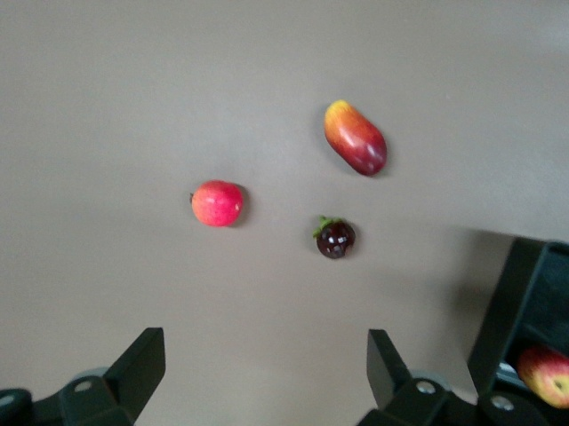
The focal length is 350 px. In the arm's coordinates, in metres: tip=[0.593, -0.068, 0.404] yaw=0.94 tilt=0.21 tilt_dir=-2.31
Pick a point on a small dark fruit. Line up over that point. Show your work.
Small dark fruit: at (334, 235)
Where the gripper would land: (331, 242)
Error right in the image ≈ 0.005 m
Error up in the image ≈ 0.010 m
Image right, in the arm's axes = (cos(yaw), sin(yaw)) = (cos(0.94), sin(0.94)) = (0.590, 0.808)
Image up, in the arm's axes = (-sin(yaw), cos(yaw)) = (-0.808, 0.590)
Move = error right × image right + error up × image up = 0.005 × (0.590, 0.808) + 0.010 × (-0.808, 0.590) = (-0.005, 0.010) m
Target = tip + move = (0.593, -0.068) + (-0.005, 0.010) = (0.588, -0.058) m
Distance to move = √((-0.005)² + 0.010²) = 0.011 m
Already lined up (within 0.02 m)? 0.011 < 0.02, so yes
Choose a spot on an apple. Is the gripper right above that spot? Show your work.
Apple: at (216, 201)
Where the gripper would land: (331, 242)
Error right in the image ≈ -0.173 m
Error up in the image ≈ 0.063 m
Image right, in the arm's axes = (cos(yaw), sin(yaw)) = (cos(0.94), sin(0.94)) = (0.590, 0.808)
Image up, in the arm's axes = (-sin(yaw), cos(yaw)) = (-0.808, 0.590)
Move = error right × image right + error up × image up = -0.173 × (0.590, 0.808) + 0.063 × (-0.808, 0.590) = (-0.153, -0.103) m
Target = tip + move = (0.593, -0.068) + (-0.153, -0.103) = (0.440, -0.171) m
Distance to move = √((-0.153)² + (-0.103)²) = 0.184 m
Lined up (within 0.02 m)? 0.184 ≥ 0.02, so no
